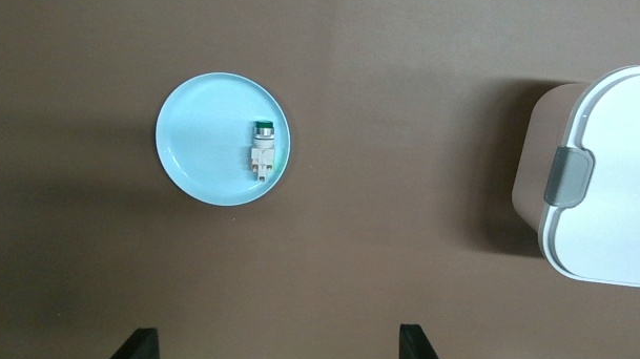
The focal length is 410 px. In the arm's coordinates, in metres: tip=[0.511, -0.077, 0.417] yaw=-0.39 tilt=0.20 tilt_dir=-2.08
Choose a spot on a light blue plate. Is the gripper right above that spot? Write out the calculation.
Light blue plate: pixel (209, 114)
Spot straight below the gripper: (306, 140)
Gap right in the picture ≈ -0.134 m
Gap up in the picture ≈ 0.038 m
Picture right, in the arm's axes = (cos(yaw), sin(yaw)) = (cos(-0.39), sin(-0.39)) = (0.925, -0.380)
Picture up, in the arm's axes = (-sin(yaw), cos(yaw)) = (0.380, 0.925)
Move = gap right × picture right + gap up × picture up = -0.134 × (0.925, -0.380) + 0.038 × (0.380, 0.925) = (-0.110, 0.086) m
Goal = tip + move = (0.511, -0.077) + (-0.110, 0.086) = (0.401, 0.009) m
Distance to move = √((-0.110)² + 0.086²) = 0.140 m
Lined up (within 0.02 m)? 0.140 ≥ 0.02, so no
